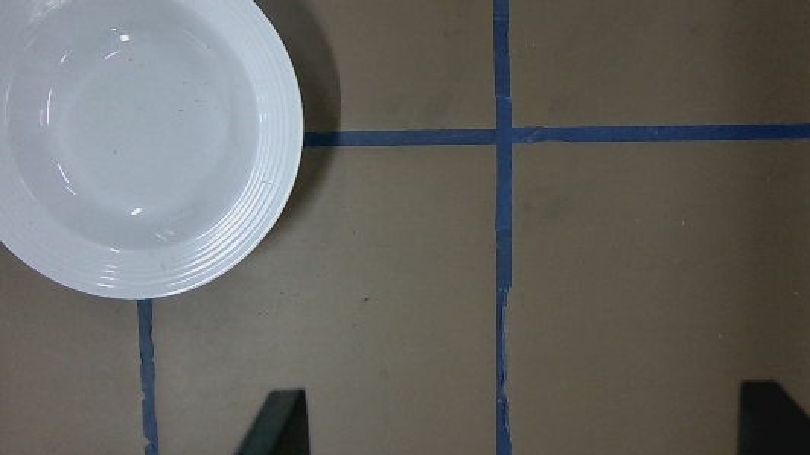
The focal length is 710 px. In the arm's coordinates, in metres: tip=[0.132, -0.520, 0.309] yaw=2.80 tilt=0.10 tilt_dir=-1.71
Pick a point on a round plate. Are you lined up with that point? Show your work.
Round plate: at (139, 116)
Spot straight below the gripper: (495, 224)
Gap right in the image: about -0.234 m
Gap up in the image: about 0.079 m
Image right, in the arm's axes = (cos(yaw), sin(yaw)) = (cos(2.80), sin(2.80)) = (-0.942, 0.335)
Image up, in the arm's axes = (-sin(yaw), cos(yaw)) = (-0.335, -0.942)
Move = gap right * image right + gap up * image up = -0.234 * (-0.942, 0.335) + 0.079 * (-0.335, -0.942) = (0.194, -0.153) m
Target = tip + move = (0.132, -0.520) + (0.194, -0.153) = (0.326, -0.673) m
Length of the move = sqrt(0.194^2 + (-0.153)^2) = 0.247 m
Lined up (within 0.02 m)? 0.247 >= 0.02, so no
